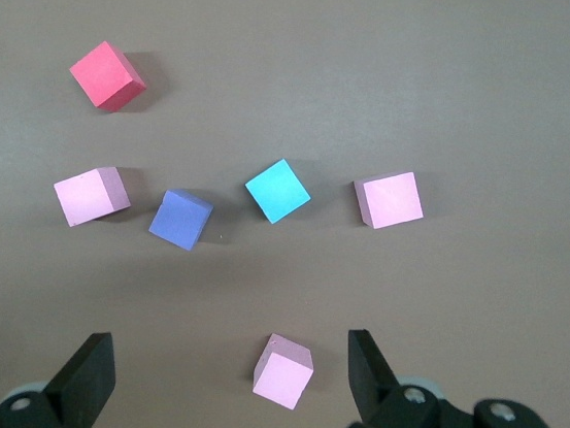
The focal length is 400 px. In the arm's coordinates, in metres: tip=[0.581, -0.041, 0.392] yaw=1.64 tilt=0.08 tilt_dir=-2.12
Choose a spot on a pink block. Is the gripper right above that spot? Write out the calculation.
Pink block: pixel (283, 373)
Going straight down, the gripper lands at: (264, 219)
Gap right in the image: about 0.023 m
Gap up in the image: about -0.200 m
Image right, in the arm's axes = (cos(yaw), sin(yaw)) = (cos(1.64), sin(1.64)) = (-0.069, 0.998)
Image up, in the arm's axes = (-sin(yaw), cos(yaw)) = (-0.998, -0.069)
Move = gap right * image right + gap up * image up = 0.023 * (-0.069, 0.998) + (-0.200) * (-0.998, -0.069) = (0.198, 0.037) m
New position = tip + move = (0.581, -0.041) + (0.198, 0.037) = (0.779, -0.004) m
Length of the move = sqrt(0.198^2 + 0.037^2) = 0.201 m
Lined up (within 0.02 m)? 0.201 >= 0.02, so no
